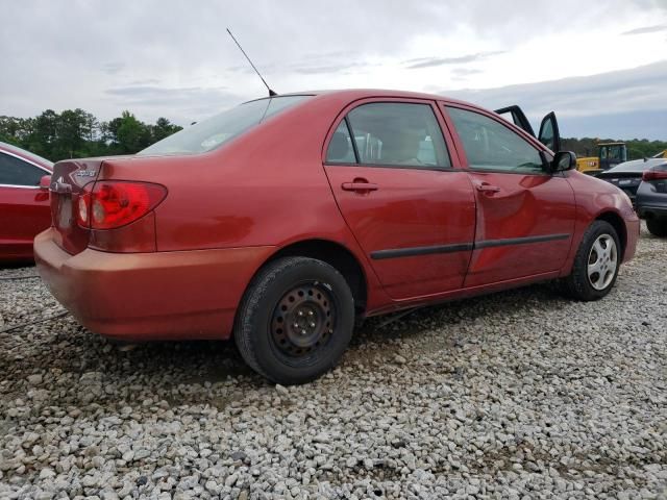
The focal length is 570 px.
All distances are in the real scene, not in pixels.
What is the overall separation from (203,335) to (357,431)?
2.74ft

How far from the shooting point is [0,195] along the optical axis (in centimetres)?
551

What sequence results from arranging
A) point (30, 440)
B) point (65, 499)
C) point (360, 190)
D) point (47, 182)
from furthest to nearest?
point (47, 182), point (360, 190), point (30, 440), point (65, 499)

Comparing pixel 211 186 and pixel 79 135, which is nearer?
pixel 211 186

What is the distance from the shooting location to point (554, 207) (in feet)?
13.4

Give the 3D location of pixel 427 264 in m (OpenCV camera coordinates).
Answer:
(0.56, 0.08, 3.34)

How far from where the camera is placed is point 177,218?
2.46 metres

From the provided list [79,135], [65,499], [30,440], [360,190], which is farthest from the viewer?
[79,135]

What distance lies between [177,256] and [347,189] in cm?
96

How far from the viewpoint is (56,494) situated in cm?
200

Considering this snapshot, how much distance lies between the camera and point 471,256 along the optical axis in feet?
11.7

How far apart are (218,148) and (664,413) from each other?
8.17 feet

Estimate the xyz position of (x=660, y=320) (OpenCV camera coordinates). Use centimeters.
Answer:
(236, 51, 409)

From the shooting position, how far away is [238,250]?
2602mm

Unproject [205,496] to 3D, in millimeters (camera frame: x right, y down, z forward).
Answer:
(-458, 883, 2025)

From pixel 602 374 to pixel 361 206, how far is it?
64.4 inches

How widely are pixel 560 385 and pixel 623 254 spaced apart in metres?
2.31

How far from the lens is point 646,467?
2260 millimetres

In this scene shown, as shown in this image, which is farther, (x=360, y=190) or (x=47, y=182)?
(x=47, y=182)

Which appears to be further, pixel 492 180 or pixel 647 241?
pixel 647 241

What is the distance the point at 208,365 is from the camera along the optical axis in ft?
10.3

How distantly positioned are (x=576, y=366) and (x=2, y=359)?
3.26 m

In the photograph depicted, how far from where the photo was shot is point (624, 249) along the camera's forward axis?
4.78 metres
